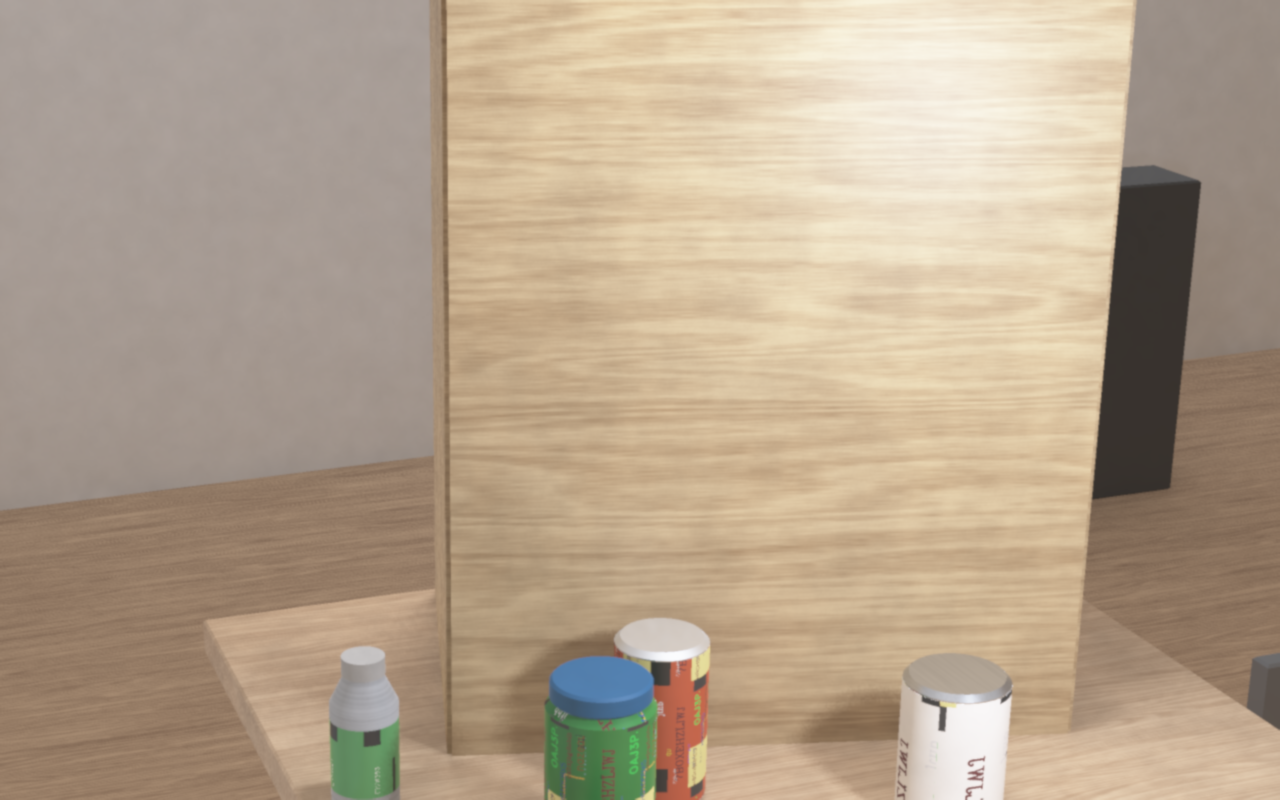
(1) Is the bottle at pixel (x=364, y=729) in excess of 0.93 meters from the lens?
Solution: yes
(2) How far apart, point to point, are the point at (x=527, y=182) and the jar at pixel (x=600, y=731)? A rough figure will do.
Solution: 0.4 meters
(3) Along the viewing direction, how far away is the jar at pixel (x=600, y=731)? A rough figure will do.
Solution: 1.4 meters
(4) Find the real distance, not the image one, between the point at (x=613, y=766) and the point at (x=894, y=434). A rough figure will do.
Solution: 0.3 meters
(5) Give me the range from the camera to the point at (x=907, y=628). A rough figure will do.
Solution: 1.6 meters
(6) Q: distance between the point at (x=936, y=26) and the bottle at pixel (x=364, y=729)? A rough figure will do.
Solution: 0.6 meters
